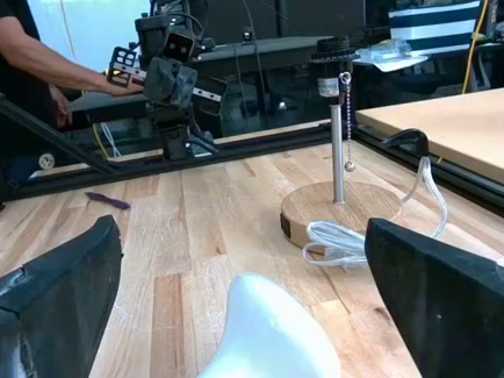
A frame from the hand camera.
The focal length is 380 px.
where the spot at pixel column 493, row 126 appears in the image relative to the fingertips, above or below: Above.
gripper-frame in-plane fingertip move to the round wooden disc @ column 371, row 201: 179 mm right, 138 mm down.
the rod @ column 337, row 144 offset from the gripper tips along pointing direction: 312 mm.
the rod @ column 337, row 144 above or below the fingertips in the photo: Above.
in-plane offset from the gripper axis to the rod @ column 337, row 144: 130 mm right, 67 mm down.
